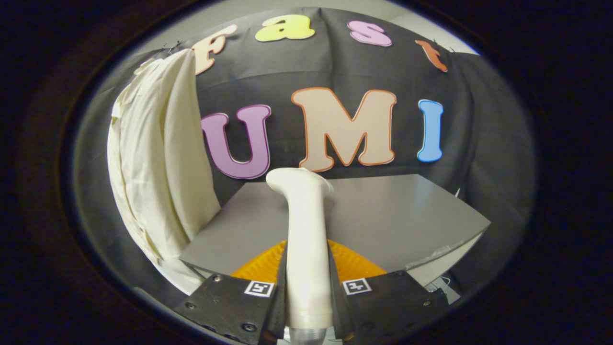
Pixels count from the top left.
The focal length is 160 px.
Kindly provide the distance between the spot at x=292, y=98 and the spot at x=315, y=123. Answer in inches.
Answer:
~4.9 inches
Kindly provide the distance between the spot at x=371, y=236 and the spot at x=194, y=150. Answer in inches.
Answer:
~13.0 inches
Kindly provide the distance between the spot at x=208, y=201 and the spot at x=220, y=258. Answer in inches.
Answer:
~5.5 inches
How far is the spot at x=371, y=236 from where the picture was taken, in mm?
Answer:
That's 208 millimetres.
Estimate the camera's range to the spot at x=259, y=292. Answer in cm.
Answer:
The spot at x=259, y=292 sits about 5.6 centimetres away.
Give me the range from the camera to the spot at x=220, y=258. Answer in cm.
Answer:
The camera is 16.6 centimetres from the spot at x=220, y=258.
